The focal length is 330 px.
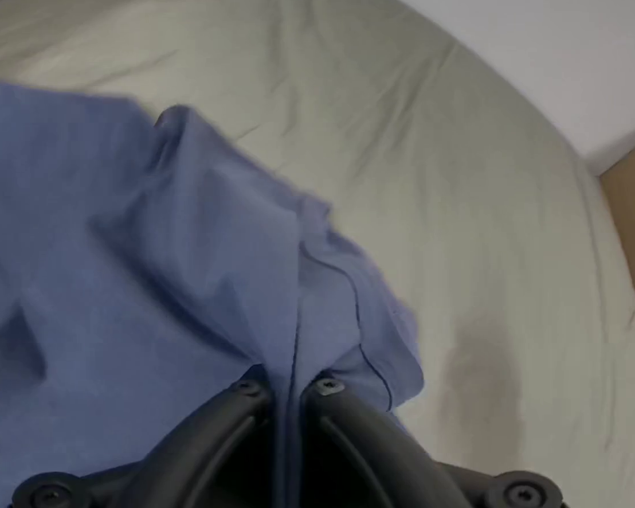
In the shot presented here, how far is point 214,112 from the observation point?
0.239 metres

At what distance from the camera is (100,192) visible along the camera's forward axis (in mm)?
170

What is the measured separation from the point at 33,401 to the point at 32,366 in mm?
20

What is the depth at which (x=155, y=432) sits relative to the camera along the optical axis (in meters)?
0.140

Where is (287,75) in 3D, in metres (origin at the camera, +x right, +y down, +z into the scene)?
(-0.028, -0.184, 0.302)

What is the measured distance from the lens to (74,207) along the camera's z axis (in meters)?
0.161

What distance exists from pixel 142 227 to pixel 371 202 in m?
0.180

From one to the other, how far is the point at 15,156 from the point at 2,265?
0.078m

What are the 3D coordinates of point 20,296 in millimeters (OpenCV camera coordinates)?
(-165, 27, 131)

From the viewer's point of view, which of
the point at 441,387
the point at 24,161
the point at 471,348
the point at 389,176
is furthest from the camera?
the point at 389,176

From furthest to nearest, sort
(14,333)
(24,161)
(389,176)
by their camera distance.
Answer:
(389,176) → (24,161) → (14,333)

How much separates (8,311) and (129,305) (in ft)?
0.250

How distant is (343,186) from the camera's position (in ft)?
0.864

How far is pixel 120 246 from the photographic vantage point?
0.539 ft

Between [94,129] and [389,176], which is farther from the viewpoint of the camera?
[389,176]

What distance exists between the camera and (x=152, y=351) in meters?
0.153

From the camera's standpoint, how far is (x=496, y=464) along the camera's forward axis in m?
0.217

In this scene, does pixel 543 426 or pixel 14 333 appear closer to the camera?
pixel 14 333

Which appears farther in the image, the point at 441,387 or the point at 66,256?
the point at 441,387

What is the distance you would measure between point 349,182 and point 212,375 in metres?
0.185

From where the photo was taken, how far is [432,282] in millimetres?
264

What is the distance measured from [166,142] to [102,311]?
119 millimetres

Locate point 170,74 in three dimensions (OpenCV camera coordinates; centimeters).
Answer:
(-12.7, -15.8, 23.8)
